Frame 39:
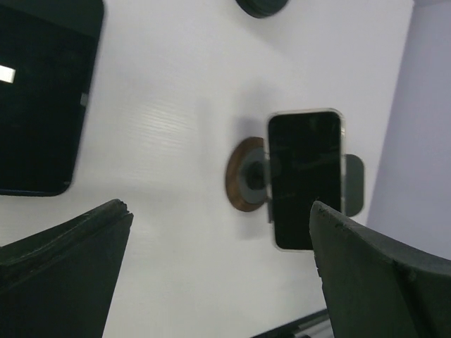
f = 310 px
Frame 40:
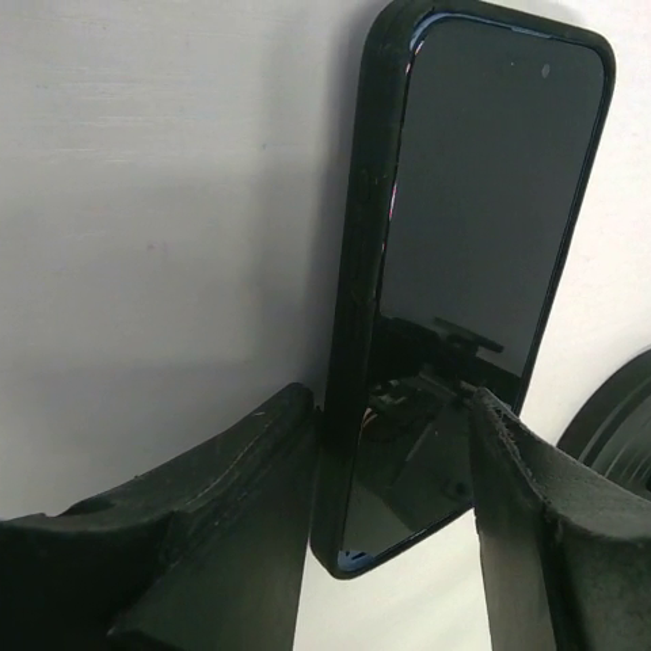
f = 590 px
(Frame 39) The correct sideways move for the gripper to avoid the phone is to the left.
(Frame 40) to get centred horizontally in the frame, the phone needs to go left.
